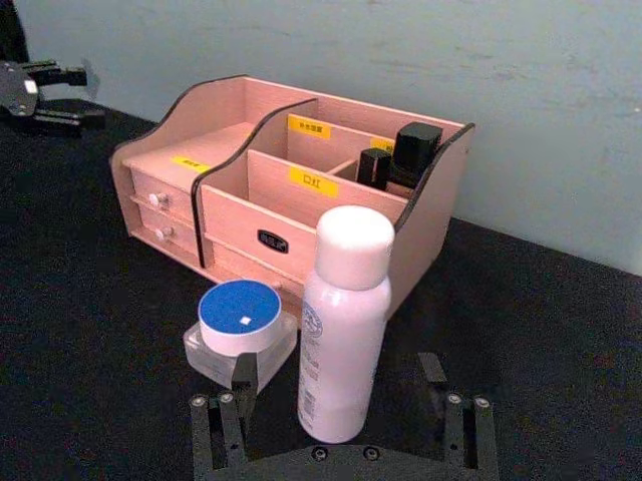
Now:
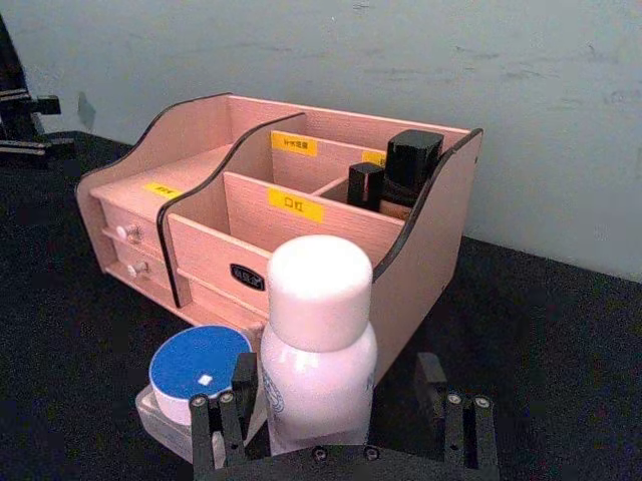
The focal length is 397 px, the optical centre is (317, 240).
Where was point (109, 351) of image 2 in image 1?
[145, 302]
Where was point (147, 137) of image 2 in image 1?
[173, 114]
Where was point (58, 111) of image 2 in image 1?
[85, 84]
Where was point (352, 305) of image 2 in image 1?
[379, 256]
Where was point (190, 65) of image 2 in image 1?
[201, 43]
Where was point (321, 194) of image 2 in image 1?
[335, 174]
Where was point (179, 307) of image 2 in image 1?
[203, 267]
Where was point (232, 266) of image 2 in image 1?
[259, 231]
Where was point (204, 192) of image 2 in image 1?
[230, 167]
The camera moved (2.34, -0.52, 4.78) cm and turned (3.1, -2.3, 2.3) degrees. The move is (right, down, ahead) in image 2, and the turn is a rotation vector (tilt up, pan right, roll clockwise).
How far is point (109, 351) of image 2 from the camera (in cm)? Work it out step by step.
In image 1: (145, 302)
Lens distortion: small
Corrected for the turn = (145, 302) rotated by (-3.1, 2.3, -2.3) degrees = (165, 330)
Disparity in x = 165 − 109 = 56 px
Pixels from centre = 165 − 317 = -152 px
Depth = (focal length × move right − pixels from centre × move ahead) ÷ disparity = (397 × 2.34 − (-152) × 4.78) ÷ 56 = (928.98 − (-726.56)) ÷ 56 = 1655.54 ÷ 56 = 29.6 cm
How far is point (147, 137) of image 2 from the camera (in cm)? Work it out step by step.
In image 1: (173, 114)
Lens distortion: small
Corrected for the turn = (173, 114) rotated by (-3.1, 2.3, -2.3) degrees = (188, 144)
Disparity in x = 188 − 147 = 41 px
Pixels from centre = 188 − 317 = -129 px
Depth = (focal length × move right − pixels from centre × move ahead) ÷ disparity = (397 × 2.34 − (-129) × 4.78) ÷ 41 = (928.98 − (-616.62)) ÷ 41 = 1545.6 ÷ 41 = 37.7 cm
